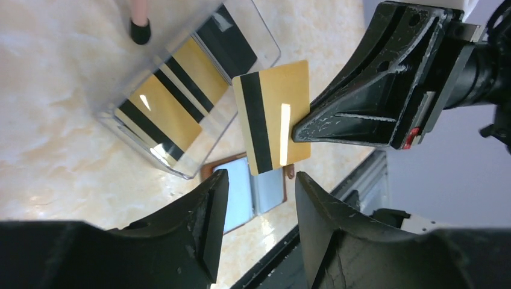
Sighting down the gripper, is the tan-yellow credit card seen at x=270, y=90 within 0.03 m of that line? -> Yes
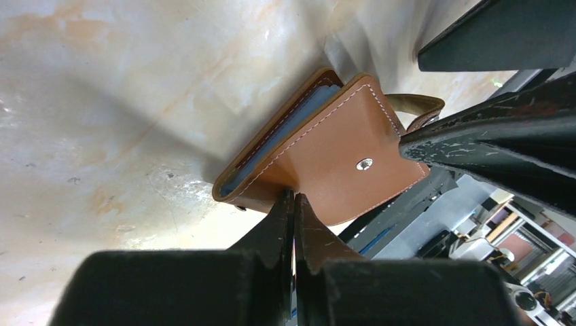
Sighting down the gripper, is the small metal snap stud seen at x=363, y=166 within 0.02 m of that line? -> No
